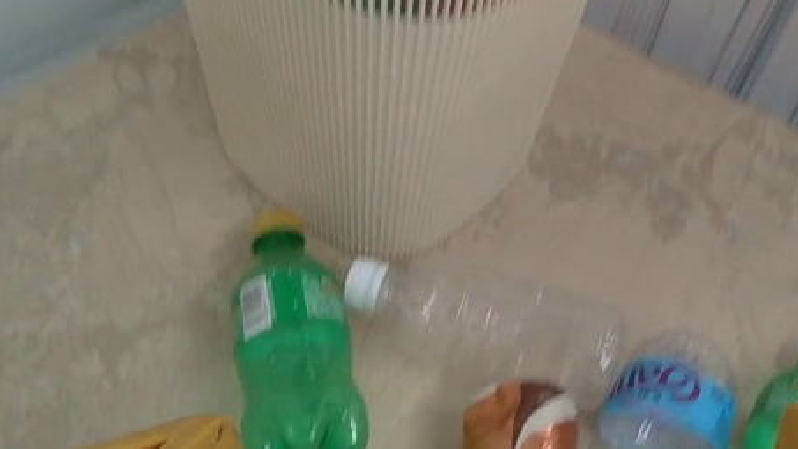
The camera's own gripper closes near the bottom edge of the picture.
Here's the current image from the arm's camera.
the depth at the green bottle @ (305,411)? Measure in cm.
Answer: I'd estimate 33.2 cm.
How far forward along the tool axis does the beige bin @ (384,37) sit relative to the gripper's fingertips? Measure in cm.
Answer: Roughly 25.2 cm.
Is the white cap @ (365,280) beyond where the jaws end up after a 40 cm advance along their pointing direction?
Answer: No.
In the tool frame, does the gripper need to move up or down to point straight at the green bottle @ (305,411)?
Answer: It's down in the gripper's frame.
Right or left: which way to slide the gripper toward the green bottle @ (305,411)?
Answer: That's left.
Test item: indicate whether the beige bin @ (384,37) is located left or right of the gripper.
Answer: Left, no doubt.
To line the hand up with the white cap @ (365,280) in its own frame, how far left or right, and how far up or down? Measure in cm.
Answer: Move 7.9 cm left and 15.3 cm down.
